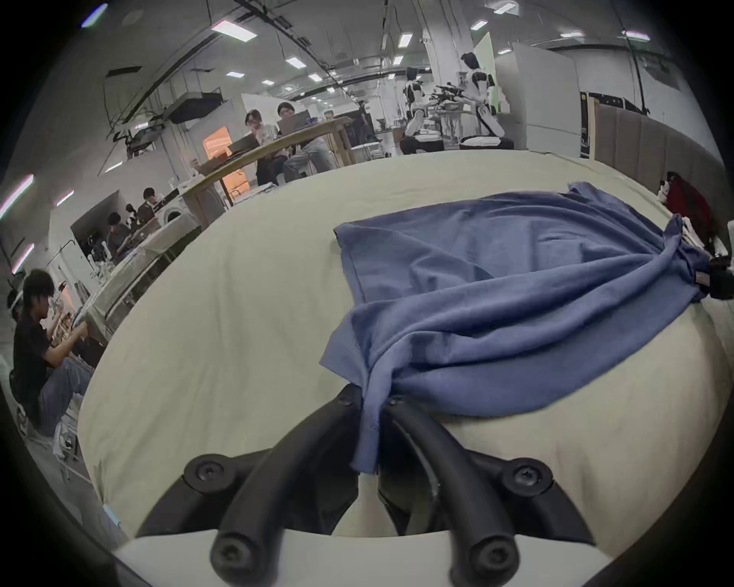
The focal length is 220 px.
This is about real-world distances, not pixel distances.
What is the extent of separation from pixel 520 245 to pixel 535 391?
0.486ft

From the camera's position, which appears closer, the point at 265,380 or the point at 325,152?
the point at 265,380

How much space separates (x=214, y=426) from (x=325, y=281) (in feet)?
0.613

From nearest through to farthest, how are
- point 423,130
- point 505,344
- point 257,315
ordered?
point 505,344, point 257,315, point 423,130

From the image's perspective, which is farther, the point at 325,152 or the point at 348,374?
the point at 325,152

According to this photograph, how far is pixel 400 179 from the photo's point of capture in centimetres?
48.8

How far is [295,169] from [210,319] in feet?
8.314

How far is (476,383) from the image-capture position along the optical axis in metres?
0.108

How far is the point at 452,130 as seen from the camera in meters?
2.758

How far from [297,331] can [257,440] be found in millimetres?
103

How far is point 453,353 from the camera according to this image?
11.9 centimetres

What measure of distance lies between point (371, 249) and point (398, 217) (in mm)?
83

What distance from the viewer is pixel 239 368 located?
174 millimetres

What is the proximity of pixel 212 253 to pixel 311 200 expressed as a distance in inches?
11.50

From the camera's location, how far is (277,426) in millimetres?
129

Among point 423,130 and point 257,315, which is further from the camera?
point 423,130

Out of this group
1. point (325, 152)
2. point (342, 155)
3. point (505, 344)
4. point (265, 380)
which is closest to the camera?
point (505, 344)

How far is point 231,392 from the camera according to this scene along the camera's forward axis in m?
0.156

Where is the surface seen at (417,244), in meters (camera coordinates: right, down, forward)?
(0.050, -0.050, 0.211)

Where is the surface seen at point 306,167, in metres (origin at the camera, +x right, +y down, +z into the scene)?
(-0.698, -1.440, 2.146)

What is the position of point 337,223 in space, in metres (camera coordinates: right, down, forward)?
(-0.051, -0.120, 0.355)

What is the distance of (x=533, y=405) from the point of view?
3.75 inches

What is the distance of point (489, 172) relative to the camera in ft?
1.442
